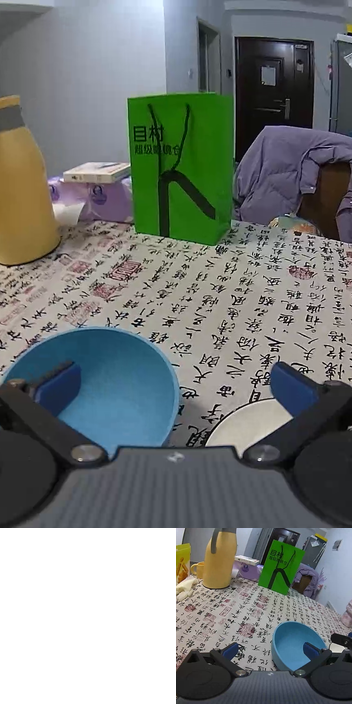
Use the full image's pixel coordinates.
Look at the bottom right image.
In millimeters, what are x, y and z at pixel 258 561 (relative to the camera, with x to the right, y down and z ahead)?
(-35, -328, 556)

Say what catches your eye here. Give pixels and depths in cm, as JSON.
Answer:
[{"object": "blue bowl", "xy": [293, 643], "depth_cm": 27.1}]

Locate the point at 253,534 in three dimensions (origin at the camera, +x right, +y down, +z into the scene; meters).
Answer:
(-0.335, -2.284, 2.145)

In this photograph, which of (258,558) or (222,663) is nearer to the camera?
(222,663)

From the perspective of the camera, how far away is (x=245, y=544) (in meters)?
2.165

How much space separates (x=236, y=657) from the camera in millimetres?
217

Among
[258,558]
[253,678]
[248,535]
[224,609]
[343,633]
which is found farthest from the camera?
[258,558]

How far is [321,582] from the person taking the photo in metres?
1.920

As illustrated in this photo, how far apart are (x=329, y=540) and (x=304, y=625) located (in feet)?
10.530

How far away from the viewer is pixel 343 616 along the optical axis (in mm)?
564

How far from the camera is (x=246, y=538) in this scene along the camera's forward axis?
81.36 inches

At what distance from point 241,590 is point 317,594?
1.976 m

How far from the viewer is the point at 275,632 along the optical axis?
0.703 ft

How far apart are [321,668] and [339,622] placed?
0.677m

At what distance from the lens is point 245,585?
0.500 metres

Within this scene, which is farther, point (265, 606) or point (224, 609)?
point (265, 606)

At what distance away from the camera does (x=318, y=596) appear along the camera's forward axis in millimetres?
1879

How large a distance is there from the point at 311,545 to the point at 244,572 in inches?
110.96
